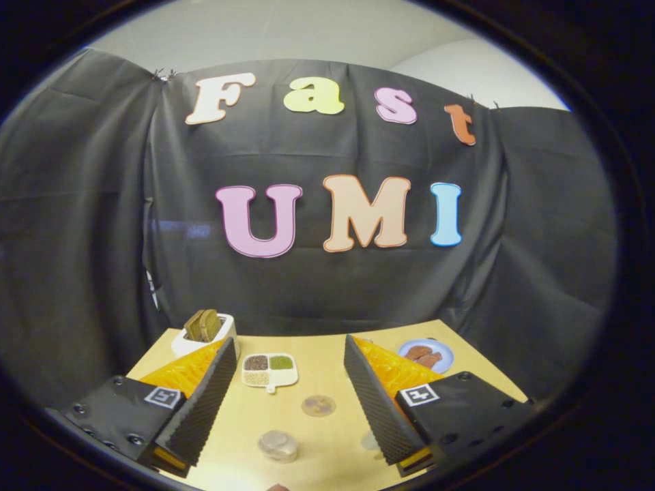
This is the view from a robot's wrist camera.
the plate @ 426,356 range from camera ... 56.0 centimeters.
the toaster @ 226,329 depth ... 48.1 centimeters.
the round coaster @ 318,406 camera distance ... 38.9 centimeters.
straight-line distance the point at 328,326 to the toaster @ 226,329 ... 46.6 centimeters.
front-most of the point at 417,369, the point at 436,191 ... The point at 417,369.
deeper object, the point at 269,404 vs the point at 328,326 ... The point at 328,326.
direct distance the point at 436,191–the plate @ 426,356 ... 73.0 centimeters.
